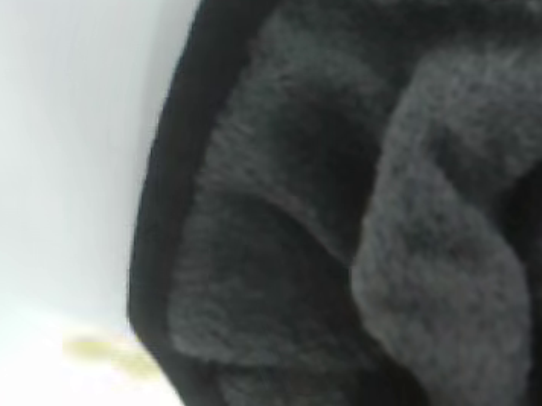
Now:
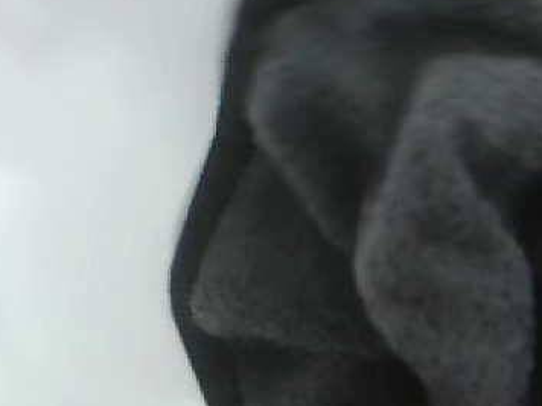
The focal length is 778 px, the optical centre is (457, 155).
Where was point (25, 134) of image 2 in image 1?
out of view
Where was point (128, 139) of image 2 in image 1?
out of view
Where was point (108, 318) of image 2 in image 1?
out of view
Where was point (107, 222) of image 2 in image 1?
out of view
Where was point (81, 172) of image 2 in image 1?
out of view
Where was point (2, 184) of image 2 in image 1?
out of view
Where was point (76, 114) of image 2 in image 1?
out of view
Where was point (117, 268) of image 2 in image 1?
out of view
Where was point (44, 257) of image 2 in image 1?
out of view
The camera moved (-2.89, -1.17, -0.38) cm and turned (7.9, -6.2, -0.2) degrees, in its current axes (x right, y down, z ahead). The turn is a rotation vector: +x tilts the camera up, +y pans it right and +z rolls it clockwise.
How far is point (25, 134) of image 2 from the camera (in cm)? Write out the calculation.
Match in image 1: out of view, so can't triangulate
Estimated depth: about 13.6 cm
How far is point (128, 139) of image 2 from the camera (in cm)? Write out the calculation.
Match in image 1: out of view, so can't triangulate
Estimated depth: about 13.5 cm
